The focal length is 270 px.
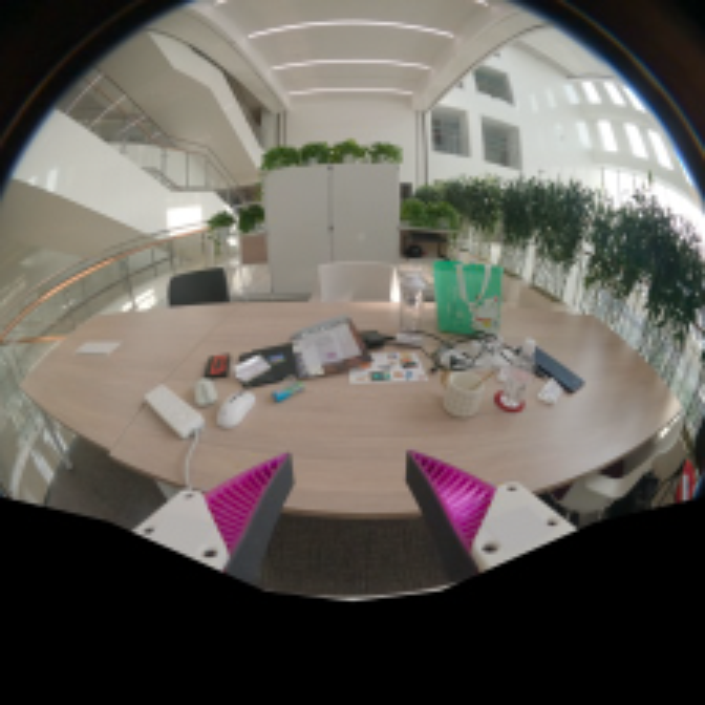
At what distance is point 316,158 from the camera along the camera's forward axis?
2514 millimetres

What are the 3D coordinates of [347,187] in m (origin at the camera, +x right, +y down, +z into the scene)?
(-0.071, -1.788, 2.626)

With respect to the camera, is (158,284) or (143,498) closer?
(143,498)

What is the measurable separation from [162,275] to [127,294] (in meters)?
0.909

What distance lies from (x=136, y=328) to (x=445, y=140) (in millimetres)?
7352

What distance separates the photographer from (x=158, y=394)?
58.5 cm

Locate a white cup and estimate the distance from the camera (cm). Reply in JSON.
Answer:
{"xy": [467, 391], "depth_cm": 55.7}

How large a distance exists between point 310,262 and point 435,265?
2389 mm

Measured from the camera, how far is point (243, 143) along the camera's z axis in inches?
175.78

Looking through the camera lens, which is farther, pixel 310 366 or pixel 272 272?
pixel 272 272

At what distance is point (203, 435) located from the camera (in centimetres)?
52.3

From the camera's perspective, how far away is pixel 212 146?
3.970m

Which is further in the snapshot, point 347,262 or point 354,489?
point 347,262

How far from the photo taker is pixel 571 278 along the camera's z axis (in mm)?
2167

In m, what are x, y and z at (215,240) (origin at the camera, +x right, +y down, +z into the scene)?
(-1.770, -1.407, 2.987)

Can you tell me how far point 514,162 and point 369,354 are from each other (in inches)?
288.36

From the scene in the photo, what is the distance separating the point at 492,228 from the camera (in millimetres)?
3265

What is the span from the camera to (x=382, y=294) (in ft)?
4.393
